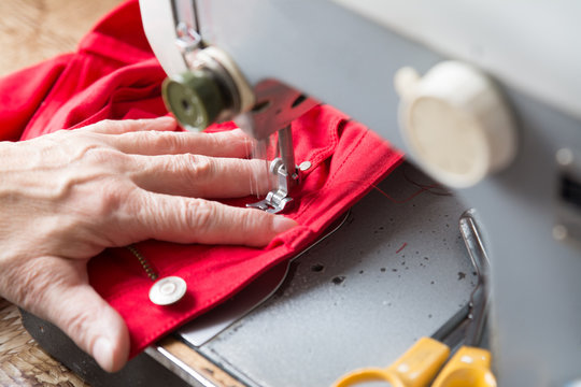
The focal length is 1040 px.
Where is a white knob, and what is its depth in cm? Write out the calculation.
Pixel: (455, 123)
Endpoints: (410, 68), (495, 171)
Span in pixels = sqrt((495 - 410)**2 + (171 - 68)**2) = 134 px
Physical span ~ 4.7 cm
Depth = focal length * physical span / span in pixels = 1040 * 4.7 / 134 = 36.5 cm
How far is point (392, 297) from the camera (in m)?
0.490
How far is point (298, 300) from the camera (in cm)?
49.6
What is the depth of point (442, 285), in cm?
49.2
